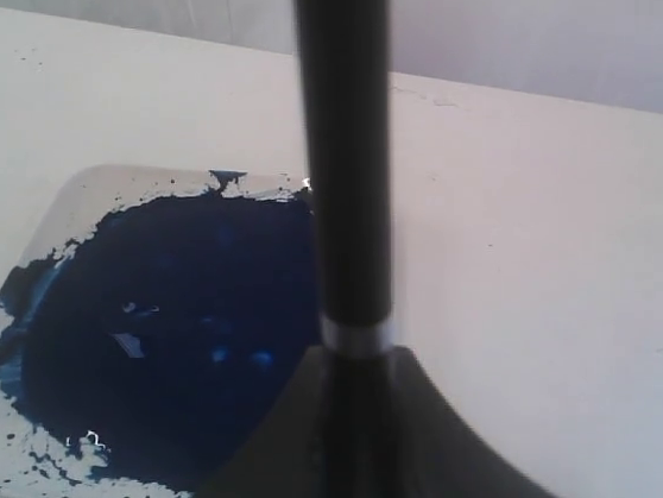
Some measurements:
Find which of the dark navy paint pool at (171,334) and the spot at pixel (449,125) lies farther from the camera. the spot at pixel (449,125)
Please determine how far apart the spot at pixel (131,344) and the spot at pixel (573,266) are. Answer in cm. That's roughly 29.8 cm.
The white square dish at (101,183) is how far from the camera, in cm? The white square dish at (101,183) sits about 45.5 cm away.
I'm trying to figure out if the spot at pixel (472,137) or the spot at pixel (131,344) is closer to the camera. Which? The spot at pixel (131,344) is nearer the lens.
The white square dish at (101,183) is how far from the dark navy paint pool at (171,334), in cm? Straight line: 15.4 cm.
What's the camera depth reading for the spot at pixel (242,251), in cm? About 41.1 cm.
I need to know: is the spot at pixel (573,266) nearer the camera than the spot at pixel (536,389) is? no
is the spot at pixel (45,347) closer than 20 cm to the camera no
